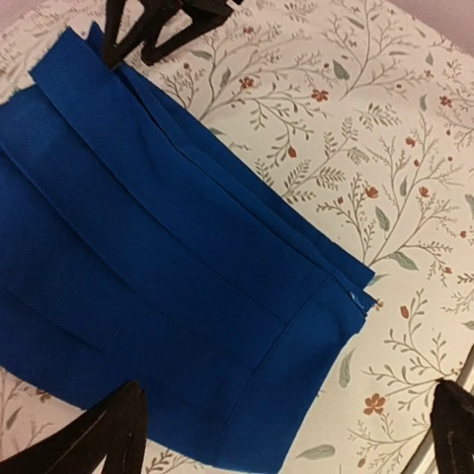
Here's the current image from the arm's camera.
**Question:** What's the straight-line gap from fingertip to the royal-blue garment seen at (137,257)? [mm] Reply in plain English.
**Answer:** Roughly 177 mm.

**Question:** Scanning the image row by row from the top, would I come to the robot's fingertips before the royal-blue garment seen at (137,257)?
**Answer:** No.

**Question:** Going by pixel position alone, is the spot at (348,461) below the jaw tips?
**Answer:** Yes.

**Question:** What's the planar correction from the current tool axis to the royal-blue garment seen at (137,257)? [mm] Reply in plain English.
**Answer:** Shift 110 mm left and 27 mm down.

